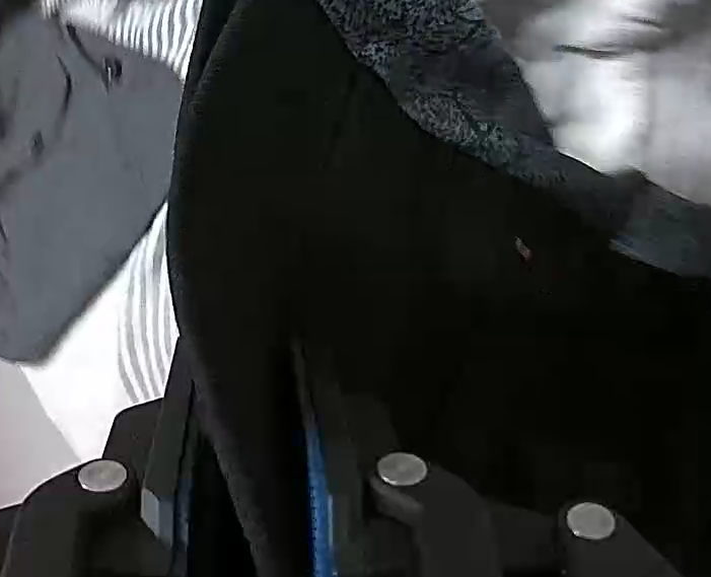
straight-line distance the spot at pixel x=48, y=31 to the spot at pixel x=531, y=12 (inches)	21.1
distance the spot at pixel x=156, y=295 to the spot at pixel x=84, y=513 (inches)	16.3
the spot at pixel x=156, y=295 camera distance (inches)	18.4
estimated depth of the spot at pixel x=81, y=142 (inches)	21.4
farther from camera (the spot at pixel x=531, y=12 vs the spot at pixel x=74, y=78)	spot at pixel x=74, y=78
